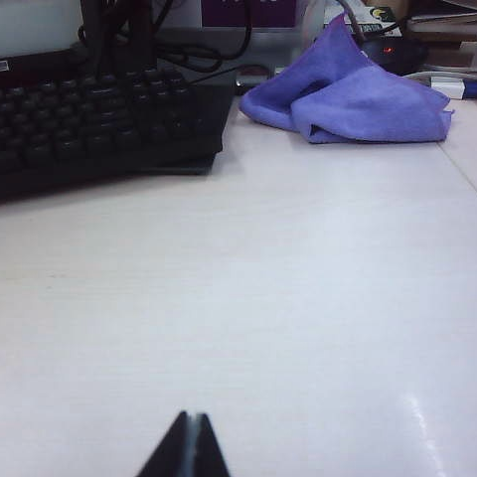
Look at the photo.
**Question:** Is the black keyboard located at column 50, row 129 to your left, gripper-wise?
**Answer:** yes

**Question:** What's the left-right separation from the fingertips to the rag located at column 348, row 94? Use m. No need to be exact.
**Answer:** right by 0.12 m

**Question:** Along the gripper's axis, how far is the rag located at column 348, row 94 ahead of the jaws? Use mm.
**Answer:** approximately 431 mm

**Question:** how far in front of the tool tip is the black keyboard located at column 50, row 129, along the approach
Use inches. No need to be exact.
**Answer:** approximately 12 in

